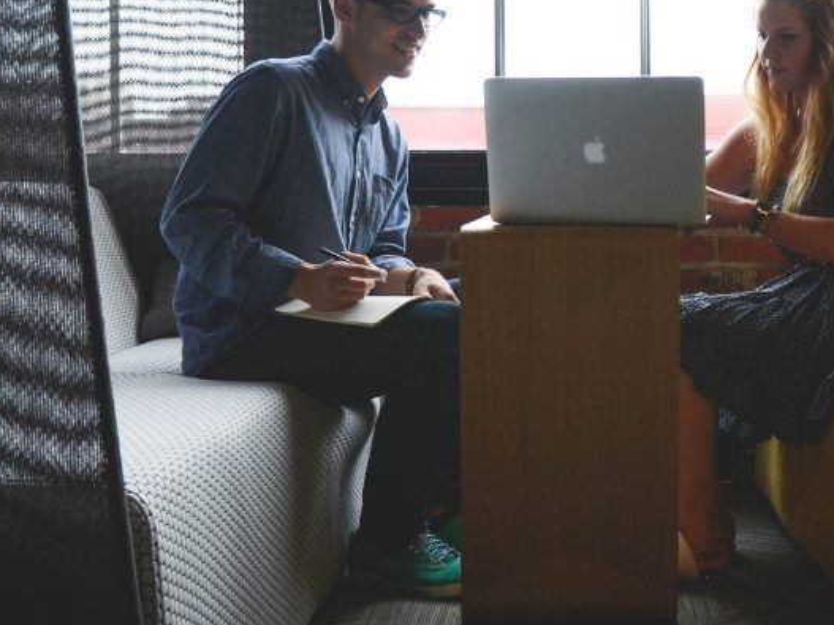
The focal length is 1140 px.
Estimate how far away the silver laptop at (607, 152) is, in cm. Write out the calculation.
Endpoints: (486, 152), (704, 152)
Actual size ≈ 33.6 cm
Apparent size = 704 - 486 = 218 px
Depth = focal length × actual size / apparent size = 1140 × 33.6 / 218 = 175.7 cm
